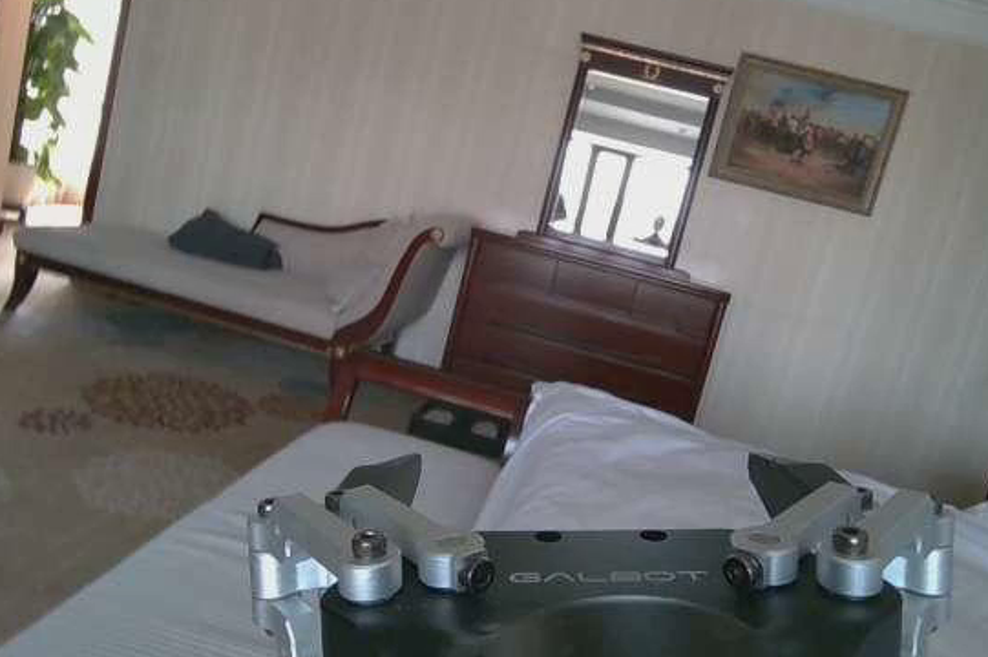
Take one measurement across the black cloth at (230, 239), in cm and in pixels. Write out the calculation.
True size ≈ 44.7 cm
Edges: (181, 227), (278, 251)
Size in pixels = sqrt((278 - 181)^2 + (251 - 227)^2) = 100 px
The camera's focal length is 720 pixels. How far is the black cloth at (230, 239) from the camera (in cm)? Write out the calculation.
Distance from the camera = focal length * true size / size in pixels = 720 * 44.7 / 100 = 321.8 cm
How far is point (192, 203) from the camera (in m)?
3.705
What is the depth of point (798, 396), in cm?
356.4
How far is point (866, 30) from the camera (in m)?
3.354
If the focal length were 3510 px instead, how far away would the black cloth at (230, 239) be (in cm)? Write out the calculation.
Distance from the camera = focal length * true size / size in pixels = 3510 * 44.7 / 100 = 1569.0 cm
